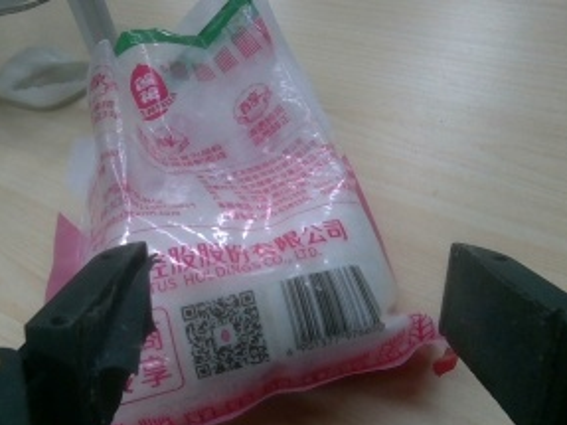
1. I'd like to know the width of the barcode located at (x=330, y=301). Give it in cm. Round it. Leave out the unit.
3
2. For the barcode located at (x=330, y=301) and the pink-and-white plastic bag located at (x=226, y=184), whose distance to the camera is larger?
pink-and-white plastic bag
3. how far apart the barcode located at (x=330, y=301) and the pink-and-white plastic bag located at (x=226, y=184)
Give it in cm. Round it. Leave out the unit.
6
